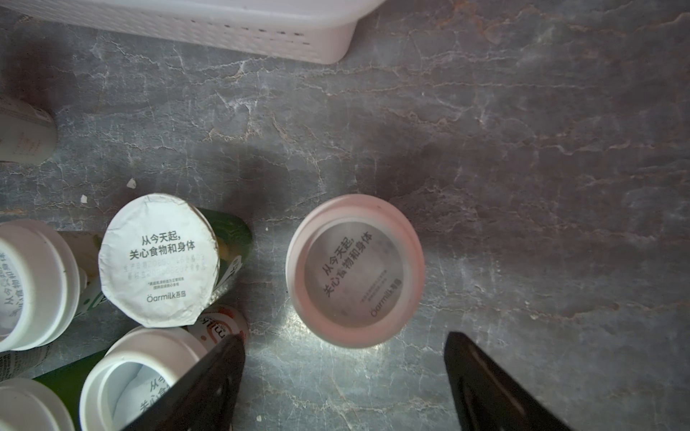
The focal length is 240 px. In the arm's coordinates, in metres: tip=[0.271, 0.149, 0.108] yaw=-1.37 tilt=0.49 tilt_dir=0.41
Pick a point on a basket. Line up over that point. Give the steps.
Basket: pixel (303, 23)
Spot straight below the gripper: (356, 281)
Gap right in the picture ≈ -0.015 m
Gap up in the picture ≈ 0.115 m
Picture right, in the arm's axes = (cos(yaw), sin(yaw)) = (cos(-1.37), sin(-1.37)) = (0.199, -0.980)
Picture up, in the arm's axes = (-sin(yaw), cos(yaw)) = (0.980, 0.199)
Move = gap right × picture right + gap up × picture up = -0.015 × (0.199, -0.980) + 0.115 × (0.980, 0.199) = (0.110, 0.038) m
New position = tip + move = (0.271, 0.149) + (0.110, 0.038) = (0.381, 0.187) m
Distance to move = √(0.110² + 0.038²) = 0.116 m
Lined up to begin with (within 0.02 m)? 0.116 ≥ 0.02, so no
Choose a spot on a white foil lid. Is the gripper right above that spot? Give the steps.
White foil lid: pixel (159, 261)
Spot straight below the gripper: (356, 281)
Gap right in the picture ≈ -0.112 m
Gap up in the picture ≈ 0.024 m
Picture right, in the arm's axes = (cos(yaw), sin(yaw)) = (cos(-1.37), sin(-1.37)) = (0.199, -0.980)
Picture up, in the arm's axes = (-sin(yaw), cos(yaw)) = (0.980, 0.199)
Move = gap right × picture right + gap up × picture up = -0.112 × (0.199, -0.980) + 0.024 × (0.980, 0.199) = (0.001, 0.115) m
New position = tip + move = (0.271, 0.149) + (0.001, 0.115) = (0.272, 0.264) m
Distance to move = √(0.001² + 0.115²) = 0.115 m
Lined up (within 0.02 m)? 0.115 ≥ 0.02, so no
